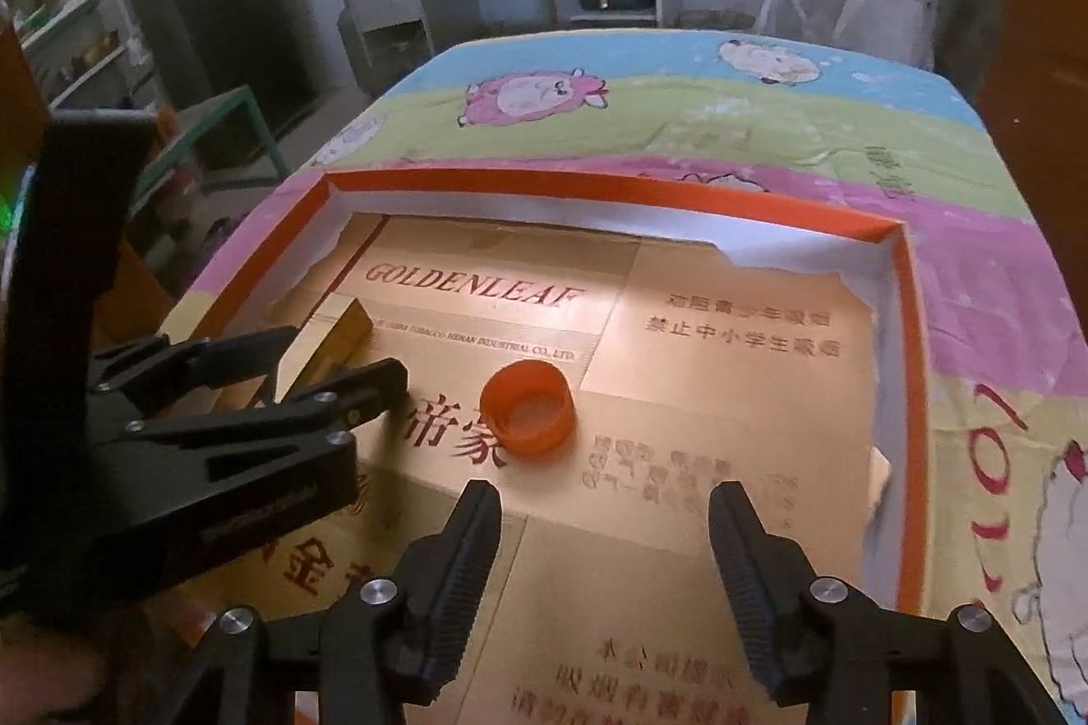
To blur out the block at <348, 329> for privacy, which half of the image can stay sharp, left or right?
right

If the cap at <530, 411> were moved slightly leftward in the frame, would it get farther from the block at <348, 329> in the image?
no

